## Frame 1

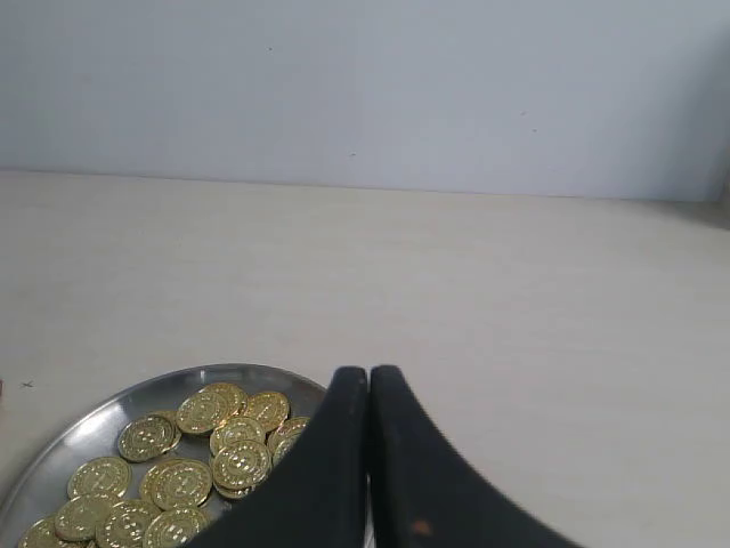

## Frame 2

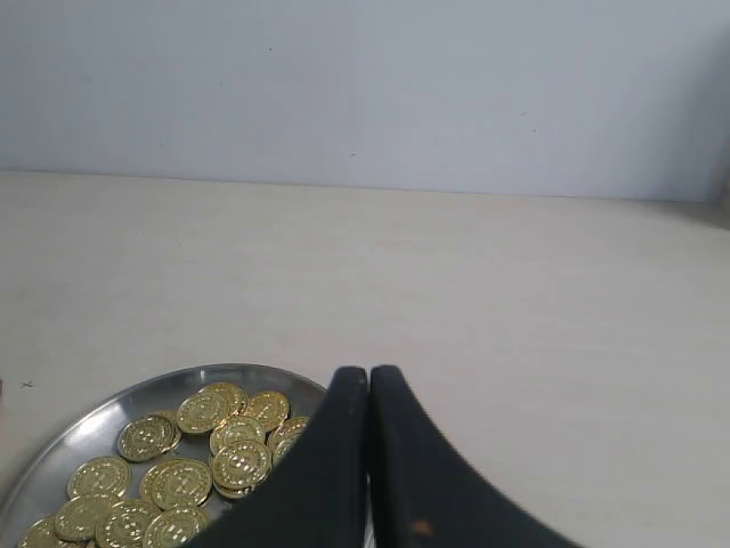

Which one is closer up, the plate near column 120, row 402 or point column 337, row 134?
The plate near column 120, row 402.

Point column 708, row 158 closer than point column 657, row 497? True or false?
False.

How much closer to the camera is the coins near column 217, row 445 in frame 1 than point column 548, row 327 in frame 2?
11 centimeters.

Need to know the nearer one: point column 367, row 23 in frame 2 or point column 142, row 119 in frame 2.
Point column 367, row 23 in frame 2.

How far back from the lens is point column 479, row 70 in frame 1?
59 centimeters.

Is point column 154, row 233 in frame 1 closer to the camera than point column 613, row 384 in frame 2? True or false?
False.

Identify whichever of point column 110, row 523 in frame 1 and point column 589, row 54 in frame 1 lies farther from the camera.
Point column 589, row 54 in frame 1.

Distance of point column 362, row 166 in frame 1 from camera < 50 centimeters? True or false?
False.

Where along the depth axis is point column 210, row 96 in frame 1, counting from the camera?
66 centimeters.

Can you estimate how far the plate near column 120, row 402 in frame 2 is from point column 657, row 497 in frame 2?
34 centimeters.

